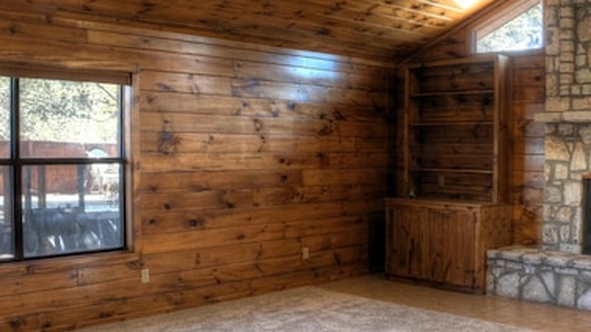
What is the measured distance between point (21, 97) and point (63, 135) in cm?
42

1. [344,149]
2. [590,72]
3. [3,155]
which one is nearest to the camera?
[3,155]

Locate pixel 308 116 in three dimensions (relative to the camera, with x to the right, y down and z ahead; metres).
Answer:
(0.13, -0.48, 6.90)

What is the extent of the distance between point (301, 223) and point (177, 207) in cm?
140

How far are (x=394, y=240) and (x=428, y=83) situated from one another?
1.75 m

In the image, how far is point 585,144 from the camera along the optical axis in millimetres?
6176

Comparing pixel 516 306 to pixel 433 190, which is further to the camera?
pixel 433 190

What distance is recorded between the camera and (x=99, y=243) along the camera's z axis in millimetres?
5692

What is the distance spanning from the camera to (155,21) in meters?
5.70

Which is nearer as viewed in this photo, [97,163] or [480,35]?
[97,163]

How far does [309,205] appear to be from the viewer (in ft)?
22.8

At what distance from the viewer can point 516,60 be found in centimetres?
679

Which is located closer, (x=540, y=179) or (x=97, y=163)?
(x=97, y=163)

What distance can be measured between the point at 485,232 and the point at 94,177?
3440mm

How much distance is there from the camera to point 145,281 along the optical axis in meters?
5.79

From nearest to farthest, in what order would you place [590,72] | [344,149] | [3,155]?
[3,155] → [590,72] → [344,149]

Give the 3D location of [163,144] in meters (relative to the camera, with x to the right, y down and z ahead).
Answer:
(-1.05, -0.17, 5.85)

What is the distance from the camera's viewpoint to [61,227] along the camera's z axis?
18.0 feet

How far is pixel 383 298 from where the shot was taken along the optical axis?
20.8 ft

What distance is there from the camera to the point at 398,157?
7668 millimetres

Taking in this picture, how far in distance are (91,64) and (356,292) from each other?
3078mm

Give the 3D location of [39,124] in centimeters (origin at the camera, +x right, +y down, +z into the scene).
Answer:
(-184, -30, 535)

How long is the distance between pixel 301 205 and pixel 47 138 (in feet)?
8.05
